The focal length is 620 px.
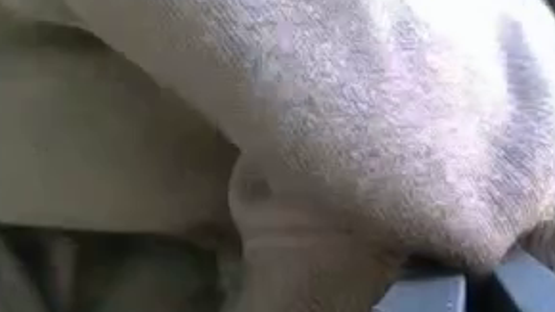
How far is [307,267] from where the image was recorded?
10.4cm

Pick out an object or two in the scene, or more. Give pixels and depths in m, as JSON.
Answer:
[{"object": "olive garment", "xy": [400, 221], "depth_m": 0.089}]

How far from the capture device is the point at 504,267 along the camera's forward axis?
0.277 ft

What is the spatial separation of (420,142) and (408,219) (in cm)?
1.3

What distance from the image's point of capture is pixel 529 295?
0.07 meters

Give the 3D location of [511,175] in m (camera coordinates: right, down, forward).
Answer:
(0.037, 0.003, 0.094)

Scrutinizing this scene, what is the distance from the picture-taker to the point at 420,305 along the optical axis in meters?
0.07

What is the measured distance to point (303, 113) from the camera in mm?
94

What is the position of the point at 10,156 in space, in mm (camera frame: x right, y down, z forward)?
(-54, 0, 143)

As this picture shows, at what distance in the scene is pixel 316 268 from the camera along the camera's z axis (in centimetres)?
10.3

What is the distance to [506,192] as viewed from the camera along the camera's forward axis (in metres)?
0.09

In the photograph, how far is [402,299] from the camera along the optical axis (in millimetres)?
76
